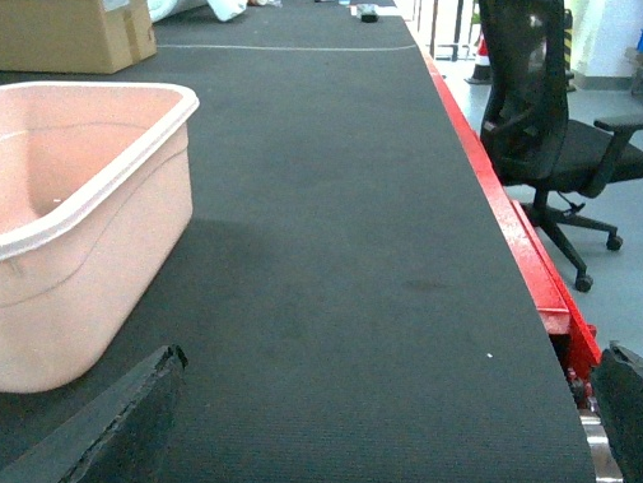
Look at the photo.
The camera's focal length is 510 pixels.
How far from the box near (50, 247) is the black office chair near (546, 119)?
about 1605 millimeters
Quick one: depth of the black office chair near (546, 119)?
about 1594 millimeters
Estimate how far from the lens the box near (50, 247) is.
about 306 millimeters
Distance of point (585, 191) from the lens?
about 1687 millimeters
